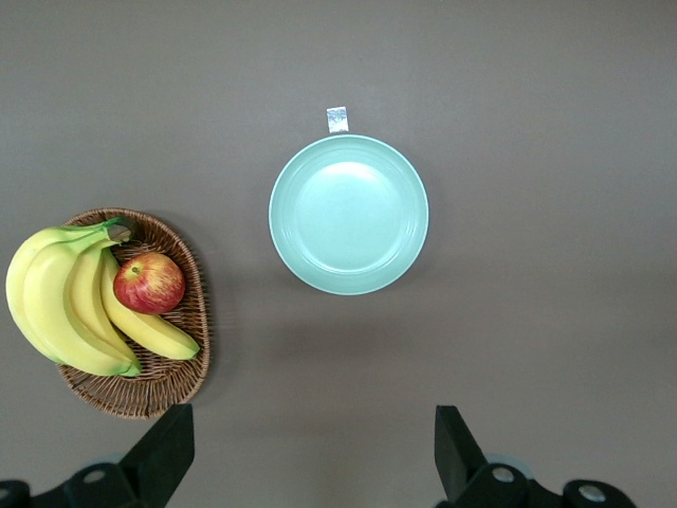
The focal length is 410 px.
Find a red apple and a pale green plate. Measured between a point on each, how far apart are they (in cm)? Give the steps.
Red apple: pixel (149, 282), depth ≈ 48.0 cm
Pale green plate: pixel (349, 212), depth ≈ 52.6 cm
Difference in the image plane ≈ 25.1 cm
Depth difference = 52.6 − 48.0 = 4.6 cm
Distance = √(difference in the image plane² + depth difference²) = √(25.1² + 4.6²) = 25.5 cm
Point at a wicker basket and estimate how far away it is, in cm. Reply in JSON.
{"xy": [160, 386], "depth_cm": 56.2}
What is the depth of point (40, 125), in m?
0.513
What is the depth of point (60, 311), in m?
0.443
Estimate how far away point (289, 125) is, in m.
0.513
